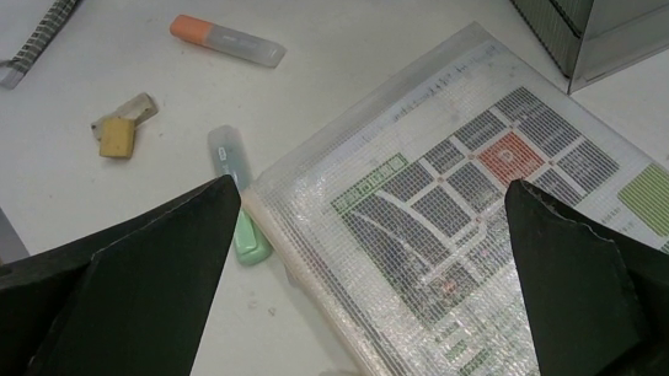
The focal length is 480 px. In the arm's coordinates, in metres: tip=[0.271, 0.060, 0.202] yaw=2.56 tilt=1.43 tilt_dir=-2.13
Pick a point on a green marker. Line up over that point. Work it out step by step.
Green marker: pixel (252, 247)
Where the gripper would land: (421, 307)
Offset right in the picture: about -0.122 m
Offset up in the picture: about 0.047 m
Picture right, in the arm's axes = (cos(yaw), sin(yaw)) = (cos(2.56), sin(2.56)) = (-0.836, 0.549)
Picture up, in the arm's axes = (-sin(yaw), cos(yaw)) = (-0.549, -0.836)
Move = offset right * picture right + offset up * picture up = -0.122 * (-0.836, 0.549) + 0.047 * (-0.549, -0.836) = (0.076, -0.106) m
New position = tip + move = (0.271, 0.060) + (0.076, -0.106) = (0.347, -0.046) m
Length of the move = sqrt(0.076^2 + (-0.106)^2) = 0.130 m
Already lined up (within 0.02 m)? 0.130 >= 0.02, so no
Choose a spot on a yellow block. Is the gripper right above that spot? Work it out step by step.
Yellow block: pixel (118, 129)
Where the gripper would land: (421, 307)
Offset right in the picture: about -0.248 m
Offset up in the picture: about 0.147 m
Picture right, in the arm's axes = (cos(yaw), sin(yaw)) = (cos(2.56), sin(2.56)) = (-0.836, 0.549)
Picture up, in the arm's axes = (-sin(yaw), cos(yaw)) = (-0.549, -0.836)
Move = offset right * picture right + offset up * picture up = -0.248 * (-0.836, 0.549) + 0.147 * (-0.549, -0.836) = (0.127, -0.259) m
New position = tip + move = (0.271, 0.060) + (0.127, -0.259) = (0.398, -0.199) m
Length of the move = sqrt(0.127^2 + (-0.259)^2) = 0.288 m
Lined up (within 0.02 m)? 0.288 >= 0.02, so no
